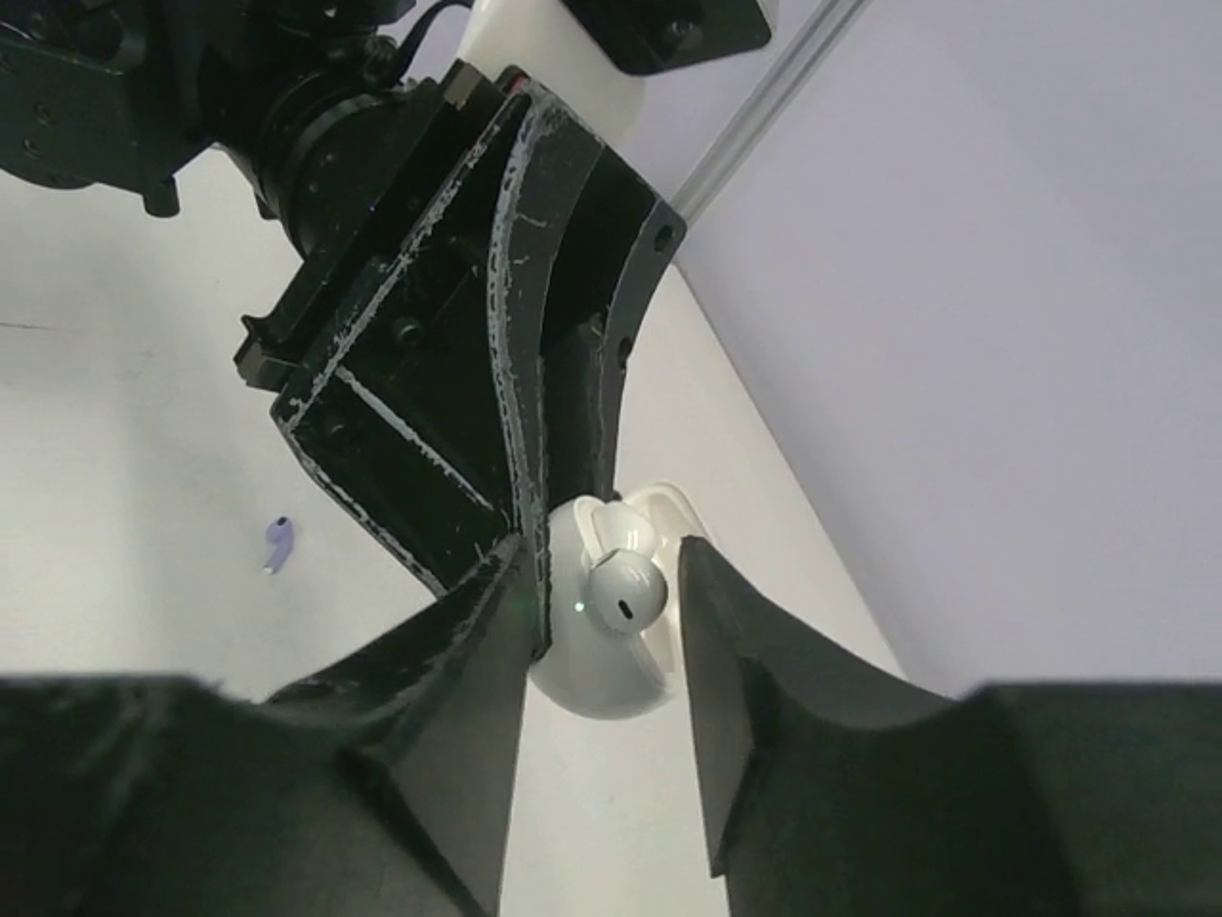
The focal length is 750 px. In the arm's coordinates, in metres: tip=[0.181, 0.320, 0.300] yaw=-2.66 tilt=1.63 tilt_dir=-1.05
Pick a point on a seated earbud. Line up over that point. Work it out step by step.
Seated earbud: at (621, 593)
Where the gripper would land: (584, 572)
Offset right in the picture ≈ 0.006 m
Offset up in the picture ≈ -0.006 m
Picture right, in the arm's axes = (cos(yaw), sin(yaw)) = (cos(-2.66), sin(-2.66)) = (-0.886, -0.463)
Picture up, in the arm's axes = (-sin(yaw), cos(yaw)) = (0.463, -0.886)
Move = offset right × picture right + offset up × picture up = 0.006 × (-0.886, -0.463) + (-0.006) × (0.463, -0.886) = (-0.008, 0.003) m
Goal = tip + move = (0.181, 0.320) + (-0.008, 0.003) = (0.173, 0.323) m
Length of the move = √((-0.008)² + 0.003²) = 0.009 m
Lined up to begin with (within 0.02 m)? 0.009 < 0.02, so yes
